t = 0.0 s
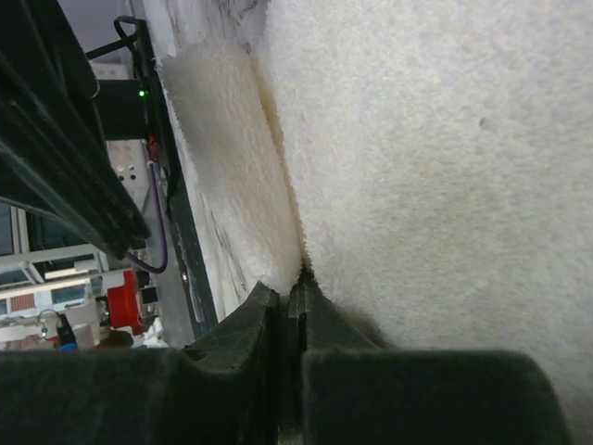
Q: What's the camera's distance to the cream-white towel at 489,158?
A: 6.7 cm
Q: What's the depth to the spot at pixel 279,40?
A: 12.5 cm
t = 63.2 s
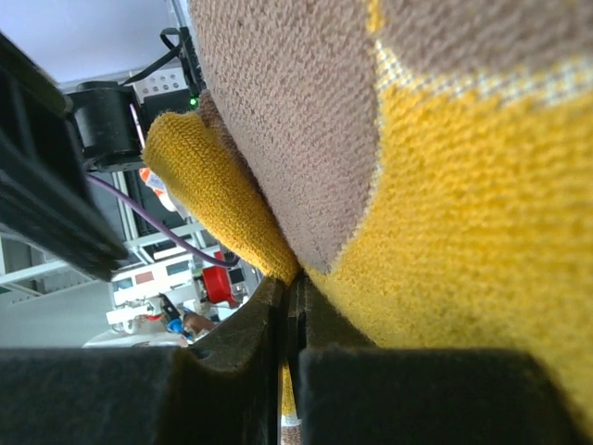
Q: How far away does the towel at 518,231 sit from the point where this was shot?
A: 4.5 cm
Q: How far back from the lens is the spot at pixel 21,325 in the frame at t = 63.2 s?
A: 211.3 cm
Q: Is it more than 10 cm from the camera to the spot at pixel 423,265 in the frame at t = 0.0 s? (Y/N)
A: N
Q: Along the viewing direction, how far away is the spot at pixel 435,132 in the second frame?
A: 5.2 cm
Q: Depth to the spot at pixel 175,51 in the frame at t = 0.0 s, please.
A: 32.3 cm
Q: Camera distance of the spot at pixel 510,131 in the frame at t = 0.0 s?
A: 6.3 cm
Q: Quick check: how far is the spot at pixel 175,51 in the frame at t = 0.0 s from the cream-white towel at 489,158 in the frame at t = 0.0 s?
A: 31.3 cm
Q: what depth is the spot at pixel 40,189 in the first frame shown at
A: 10.3 cm
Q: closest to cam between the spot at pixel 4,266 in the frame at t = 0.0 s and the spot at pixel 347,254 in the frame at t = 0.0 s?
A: the spot at pixel 347,254 in the frame at t = 0.0 s
